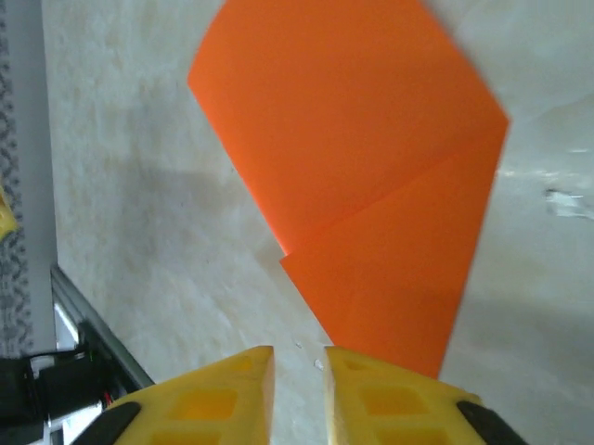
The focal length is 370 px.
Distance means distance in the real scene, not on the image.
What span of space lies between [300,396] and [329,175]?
118 mm

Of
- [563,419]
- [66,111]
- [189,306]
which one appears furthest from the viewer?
[66,111]

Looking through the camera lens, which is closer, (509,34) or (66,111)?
(509,34)

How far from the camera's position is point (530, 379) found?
0.11 m

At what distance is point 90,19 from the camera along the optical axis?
372 millimetres

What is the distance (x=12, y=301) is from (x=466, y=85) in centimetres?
76.7

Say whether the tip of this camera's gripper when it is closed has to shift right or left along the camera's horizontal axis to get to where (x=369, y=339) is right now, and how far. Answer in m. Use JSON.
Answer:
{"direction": "right", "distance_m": 0.028}

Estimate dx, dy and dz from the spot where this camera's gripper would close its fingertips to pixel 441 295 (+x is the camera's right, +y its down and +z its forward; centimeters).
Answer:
(5.0, -1.1, 3.3)

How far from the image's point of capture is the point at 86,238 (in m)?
0.46

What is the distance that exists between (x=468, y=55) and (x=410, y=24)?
0.02 meters

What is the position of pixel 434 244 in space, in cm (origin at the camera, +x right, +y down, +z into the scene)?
(4.7, 0.6, 12.6)

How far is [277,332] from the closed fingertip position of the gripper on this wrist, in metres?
0.11

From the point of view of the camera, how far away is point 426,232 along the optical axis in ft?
0.42

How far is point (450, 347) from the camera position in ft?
0.42

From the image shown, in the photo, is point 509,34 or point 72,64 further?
point 72,64

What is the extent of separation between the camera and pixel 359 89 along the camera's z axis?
134mm

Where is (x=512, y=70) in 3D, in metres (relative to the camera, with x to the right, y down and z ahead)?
(0.063, -0.046, 0.106)

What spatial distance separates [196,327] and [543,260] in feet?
0.74

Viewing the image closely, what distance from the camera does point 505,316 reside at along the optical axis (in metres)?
0.11

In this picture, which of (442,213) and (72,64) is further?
(72,64)

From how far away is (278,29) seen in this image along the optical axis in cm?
14.3

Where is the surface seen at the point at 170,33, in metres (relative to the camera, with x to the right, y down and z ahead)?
(-0.088, -0.134, 0.252)

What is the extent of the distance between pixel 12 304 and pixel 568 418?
777 mm

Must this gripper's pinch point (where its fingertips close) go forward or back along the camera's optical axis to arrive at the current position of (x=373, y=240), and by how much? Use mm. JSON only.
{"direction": "forward", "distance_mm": 44}

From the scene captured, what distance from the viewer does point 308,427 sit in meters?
0.19

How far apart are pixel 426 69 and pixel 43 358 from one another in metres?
0.49

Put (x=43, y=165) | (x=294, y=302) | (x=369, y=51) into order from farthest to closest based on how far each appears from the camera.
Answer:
1. (x=43, y=165)
2. (x=294, y=302)
3. (x=369, y=51)
